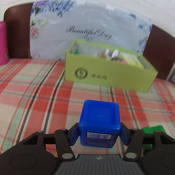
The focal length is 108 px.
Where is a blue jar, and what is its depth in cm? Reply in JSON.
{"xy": [99, 123], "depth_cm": 12.5}
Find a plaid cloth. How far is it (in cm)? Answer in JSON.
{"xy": [28, 94], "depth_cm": 23.7}
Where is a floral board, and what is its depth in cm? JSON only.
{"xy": [91, 28], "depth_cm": 34.1}
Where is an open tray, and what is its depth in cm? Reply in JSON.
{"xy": [108, 75], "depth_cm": 30.4}
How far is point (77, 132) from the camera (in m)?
0.129
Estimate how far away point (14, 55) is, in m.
0.358
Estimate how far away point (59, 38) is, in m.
0.351
